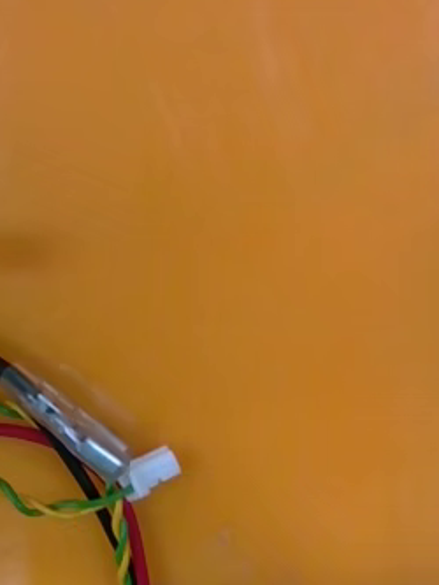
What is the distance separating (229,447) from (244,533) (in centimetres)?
1.5

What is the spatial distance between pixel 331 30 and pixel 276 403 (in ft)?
0.170

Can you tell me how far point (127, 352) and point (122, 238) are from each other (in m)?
0.017

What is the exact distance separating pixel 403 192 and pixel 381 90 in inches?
0.54

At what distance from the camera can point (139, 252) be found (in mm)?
99

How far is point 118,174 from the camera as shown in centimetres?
9.7

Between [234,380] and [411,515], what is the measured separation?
0.036 meters

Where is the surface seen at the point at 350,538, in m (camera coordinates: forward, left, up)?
(0.108, -0.021, -0.039)

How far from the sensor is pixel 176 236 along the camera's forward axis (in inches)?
3.88

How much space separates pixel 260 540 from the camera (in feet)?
0.355

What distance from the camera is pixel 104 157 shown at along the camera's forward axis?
0.316ft

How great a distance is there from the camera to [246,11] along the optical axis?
0.094m

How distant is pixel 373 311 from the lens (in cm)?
10.1

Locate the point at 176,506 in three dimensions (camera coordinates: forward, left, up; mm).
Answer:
(107, 7, -34)

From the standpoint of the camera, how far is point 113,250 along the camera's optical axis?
0.324 feet

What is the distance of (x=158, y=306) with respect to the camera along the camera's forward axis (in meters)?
0.100

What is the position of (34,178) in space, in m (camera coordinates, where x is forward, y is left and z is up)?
(0.097, 0.026, 0.016)

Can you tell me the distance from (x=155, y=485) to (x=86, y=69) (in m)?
0.061
